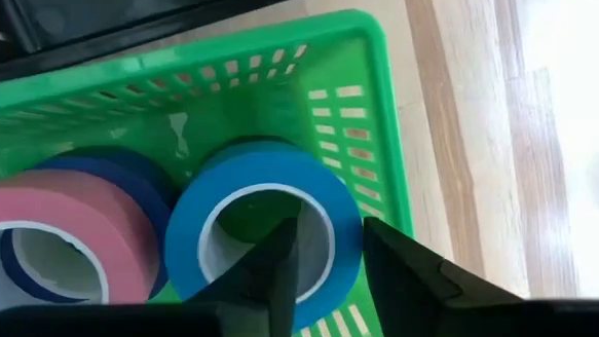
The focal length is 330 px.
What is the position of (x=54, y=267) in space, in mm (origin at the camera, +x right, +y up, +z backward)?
(-87, -35, -117)

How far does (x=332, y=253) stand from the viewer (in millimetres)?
105

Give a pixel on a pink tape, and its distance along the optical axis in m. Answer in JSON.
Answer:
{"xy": [44, 219], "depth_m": 0.087}

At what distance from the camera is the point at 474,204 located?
0.174m

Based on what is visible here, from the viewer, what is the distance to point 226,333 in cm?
3.6

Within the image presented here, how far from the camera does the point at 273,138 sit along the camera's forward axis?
0.142m

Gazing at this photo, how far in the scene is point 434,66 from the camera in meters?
0.155

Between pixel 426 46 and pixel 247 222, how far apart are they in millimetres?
114

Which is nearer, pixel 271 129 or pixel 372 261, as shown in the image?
pixel 372 261

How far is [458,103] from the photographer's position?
16.1cm

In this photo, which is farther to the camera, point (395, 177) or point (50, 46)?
point (50, 46)

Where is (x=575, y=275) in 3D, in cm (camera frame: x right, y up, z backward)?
(16.9, -6.6, -19.9)

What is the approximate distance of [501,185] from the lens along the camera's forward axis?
0.574ft

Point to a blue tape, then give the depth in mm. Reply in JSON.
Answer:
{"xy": [261, 219], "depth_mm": 149}

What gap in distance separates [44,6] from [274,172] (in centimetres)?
10.5

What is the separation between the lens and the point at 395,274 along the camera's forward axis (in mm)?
77

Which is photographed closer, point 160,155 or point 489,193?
point 160,155

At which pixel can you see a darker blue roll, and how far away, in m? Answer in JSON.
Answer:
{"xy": [137, 183], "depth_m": 0.110}

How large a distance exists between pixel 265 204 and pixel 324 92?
5.5 centimetres
